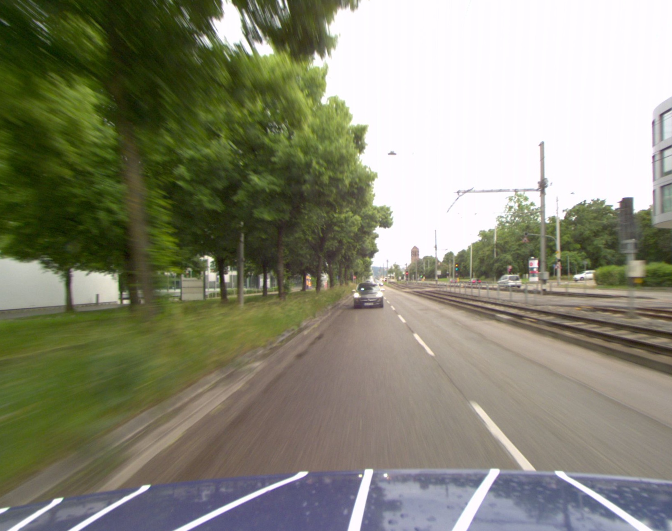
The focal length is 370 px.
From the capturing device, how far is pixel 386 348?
28.9 ft

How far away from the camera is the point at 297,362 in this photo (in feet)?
26.1

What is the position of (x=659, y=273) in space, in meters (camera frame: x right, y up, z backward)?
(25.07, -0.63, -26.43)

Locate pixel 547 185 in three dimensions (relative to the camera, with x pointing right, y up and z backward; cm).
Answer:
(1453, 541, -2434)

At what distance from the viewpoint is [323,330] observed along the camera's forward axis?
1276 centimetres

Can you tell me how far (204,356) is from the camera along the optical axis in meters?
5.55

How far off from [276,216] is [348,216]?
931cm

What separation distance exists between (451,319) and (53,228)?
14.1m

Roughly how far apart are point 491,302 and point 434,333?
438 inches

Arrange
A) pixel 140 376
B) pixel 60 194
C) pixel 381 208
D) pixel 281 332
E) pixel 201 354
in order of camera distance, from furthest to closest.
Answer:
pixel 381 208
pixel 60 194
pixel 281 332
pixel 201 354
pixel 140 376

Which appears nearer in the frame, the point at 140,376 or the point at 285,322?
the point at 140,376

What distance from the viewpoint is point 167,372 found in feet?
16.9

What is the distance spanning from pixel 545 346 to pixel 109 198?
1392 centimetres

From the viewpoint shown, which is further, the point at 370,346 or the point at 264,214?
the point at 264,214

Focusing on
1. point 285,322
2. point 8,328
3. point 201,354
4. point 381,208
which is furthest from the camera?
point 381,208

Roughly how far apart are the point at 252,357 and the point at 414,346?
3.86 meters

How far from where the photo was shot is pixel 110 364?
429cm

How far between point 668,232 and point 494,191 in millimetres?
61899

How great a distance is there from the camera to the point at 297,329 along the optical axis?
11.5m

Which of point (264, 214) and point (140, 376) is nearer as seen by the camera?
point (140, 376)

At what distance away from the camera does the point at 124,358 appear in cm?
474

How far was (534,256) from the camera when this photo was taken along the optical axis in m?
64.8

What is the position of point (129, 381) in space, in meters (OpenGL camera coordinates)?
(-2.03, -1.16, -3.88)
